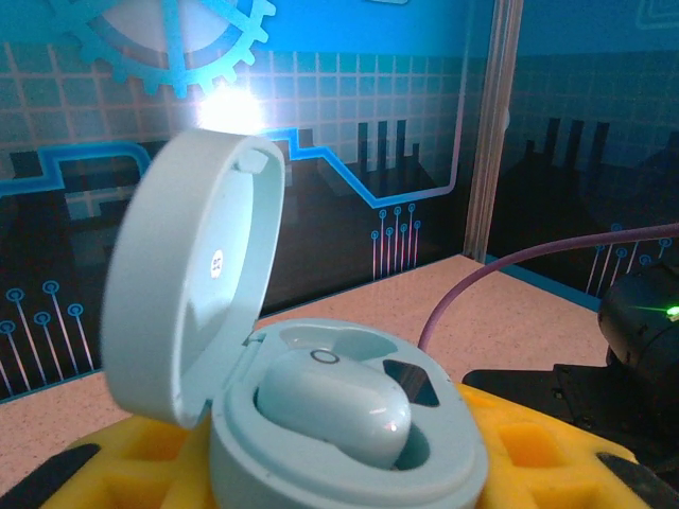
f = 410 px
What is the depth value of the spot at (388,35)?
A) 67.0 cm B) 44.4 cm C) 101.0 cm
A) 67.0 cm
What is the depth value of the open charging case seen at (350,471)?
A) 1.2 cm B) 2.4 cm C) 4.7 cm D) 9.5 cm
C) 4.7 cm
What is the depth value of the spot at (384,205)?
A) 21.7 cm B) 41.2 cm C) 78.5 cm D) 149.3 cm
C) 78.5 cm
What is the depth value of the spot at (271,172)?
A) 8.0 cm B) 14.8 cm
A) 8.0 cm
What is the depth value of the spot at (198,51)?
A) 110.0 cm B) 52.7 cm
B) 52.7 cm
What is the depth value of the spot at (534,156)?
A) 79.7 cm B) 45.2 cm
A) 79.7 cm
